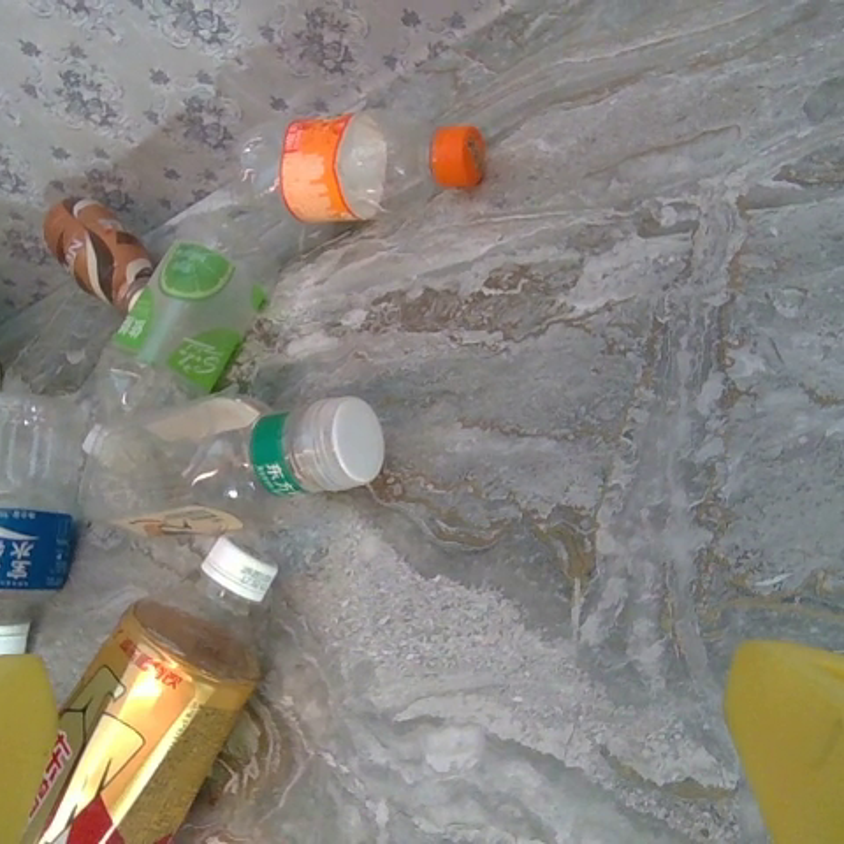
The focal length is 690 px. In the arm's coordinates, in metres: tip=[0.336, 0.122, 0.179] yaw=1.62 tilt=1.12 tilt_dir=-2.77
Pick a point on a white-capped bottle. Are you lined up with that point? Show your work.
White-capped bottle: at (146, 484)
Spot straight below the gripper: (687, 781)
Error right in the picture ≈ -0.221 m
Error up in the picture ≈ 0.149 m
Picture right, in the arm's axes = (cos(yaw), sin(yaw)) = (cos(1.62), sin(1.62)) = (-0.049, 0.999)
Picture up, in the arm's axes = (-sin(yaw), cos(yaw)) = (-0.999, -0.049)
Move = error right × picture right + error up × picture up = -0.221 × (-0.049, 0.999) + 0.149 × (-0.999, -0.049) = (-0.138, -0.228) m
Goal = tip + move = (0.336, 0.122) + (-0.138, -0.228) = (0.198, -0.106) m
Distance to move = √((-0.138)² + (-0.228)²) = 0.267 m
Lined up (within 0.02 m)? 0.267 ≥ 0.02, so no
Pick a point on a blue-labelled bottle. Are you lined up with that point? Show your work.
Blue-labelled bottle: at (21, 456)
Spot straight below the gripper: (687, 781)
Error right in the picture ≈ -0.325 m
Error up in the picture ≈ 0.193 m
Picture right, in the arm's axes = (cos(yaw), sin(yaw)) = (cos(1.62), sin(1.62)) = (-0.049, 0.999)
Picture up, in the arm's axes = (-sin(yaw), cos(yaw)) = (-0.999, -0.049)
Move = error right × picture right + error up × picture up = -0.325 × (-0.049, 0.999) + 0.193 × (-0.999, -0.049) = (-0.177, -0.334) m
Goal = tip + move = (0.336, 0.122) + (-0.177, -0.334) = (0.159, -0.212) m
Distance to move = √((-0.177)² + (-0.334)²) = 0.378 m
Lined up (within 0.02 m)? 0.378 ≥ 0.02, so no
